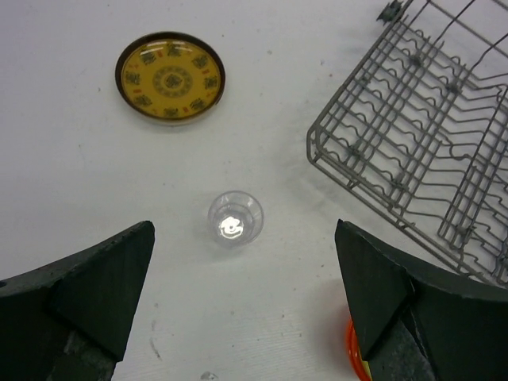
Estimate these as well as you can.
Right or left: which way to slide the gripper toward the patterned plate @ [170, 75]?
The answer is left.
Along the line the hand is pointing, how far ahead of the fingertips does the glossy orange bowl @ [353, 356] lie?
I'd say 1.0 cm.
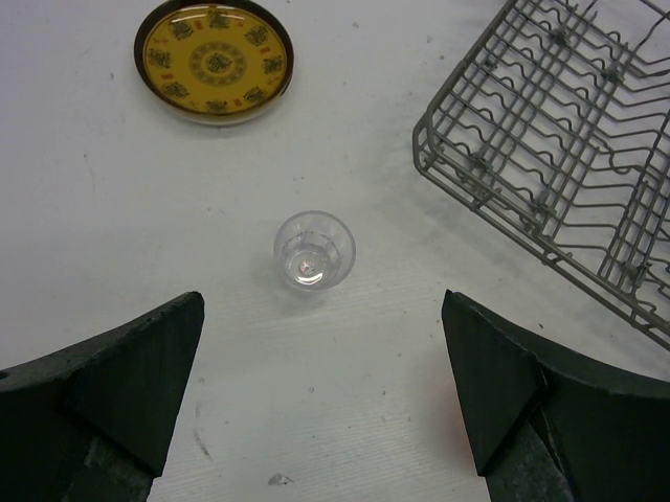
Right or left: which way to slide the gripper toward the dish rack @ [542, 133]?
The answer is right.
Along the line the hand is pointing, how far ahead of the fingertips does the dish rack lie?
I'd say 33.2 cm.
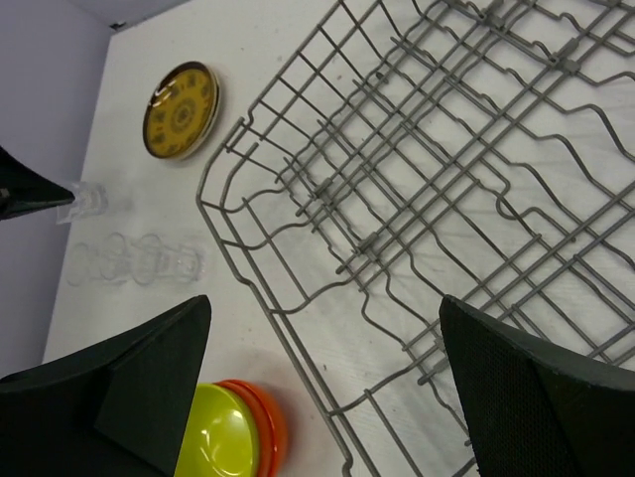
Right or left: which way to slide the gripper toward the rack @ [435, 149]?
The answer is right.
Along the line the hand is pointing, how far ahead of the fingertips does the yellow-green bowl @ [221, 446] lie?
I'd say 1.1 cm.
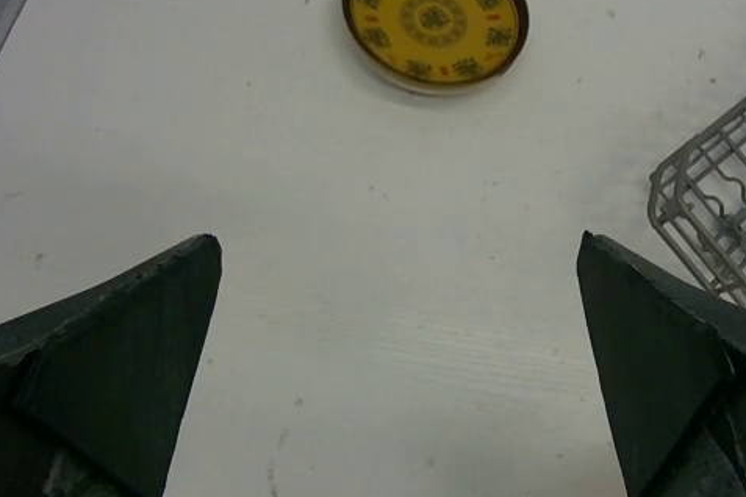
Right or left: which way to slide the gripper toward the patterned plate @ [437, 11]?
The answer is right.
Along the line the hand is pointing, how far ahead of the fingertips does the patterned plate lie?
I'd say 35.4 cm.
